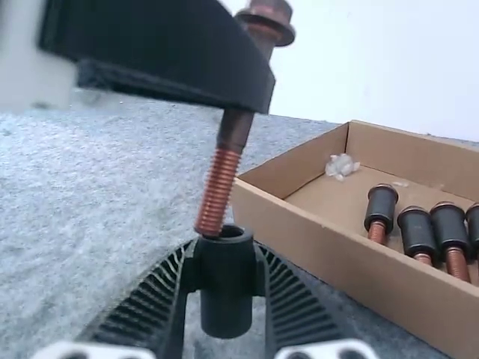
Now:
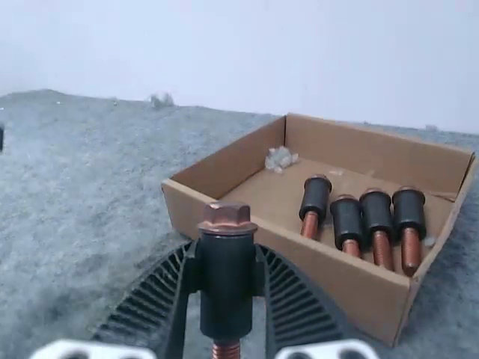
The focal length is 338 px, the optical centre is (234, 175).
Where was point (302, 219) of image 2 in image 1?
[368, 228]
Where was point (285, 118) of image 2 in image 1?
[348, 126]
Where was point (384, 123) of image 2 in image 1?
[450, 136]
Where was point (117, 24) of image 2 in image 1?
hidden
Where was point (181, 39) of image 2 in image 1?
hidden
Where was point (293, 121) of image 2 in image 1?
[357, 129]
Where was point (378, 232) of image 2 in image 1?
[452, 248]
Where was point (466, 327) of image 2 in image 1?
out of view
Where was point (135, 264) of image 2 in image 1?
hidden
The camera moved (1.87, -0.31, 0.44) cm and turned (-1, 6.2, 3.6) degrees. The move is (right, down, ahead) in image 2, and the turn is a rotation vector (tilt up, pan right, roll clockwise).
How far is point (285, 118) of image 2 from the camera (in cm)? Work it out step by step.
In image 1: (348, 126)
Lens distortion: small
Corrected for the turn = (348, 126) rotated by (1, -6.2, -3.6) degrees = (305, 116)
Shift in x = 305 - 285 = 20 px
Pixels from centre = 305 - 234 = 71 px
Depth = (focal length × move right - pixels from centre × move ahead) / shift = (338 × 1.87 - 71 × 0.44) / 20 = (632.06 - 31.24) / 20 = 600.82 / 20 = 30.0 cm
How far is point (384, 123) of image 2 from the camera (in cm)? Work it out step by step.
In image 1: (450, 136)
Lens distortion: small
Corrected for the turn = (450, 136) rotated by (1, -6.2, -3.6) degrees = (399, 121)
Shift in x = 399 - 384 = 15 px
Pixels from centre = 399 - 234 = 165 px
Depth = (focal length × move right - pixels from centre × move ahead) / shift = (338 × 1.87 - 165 × 0.44) / 15 = (632.06 - 72.6) / 15 = 559.46 / 15 = 37.3 cm
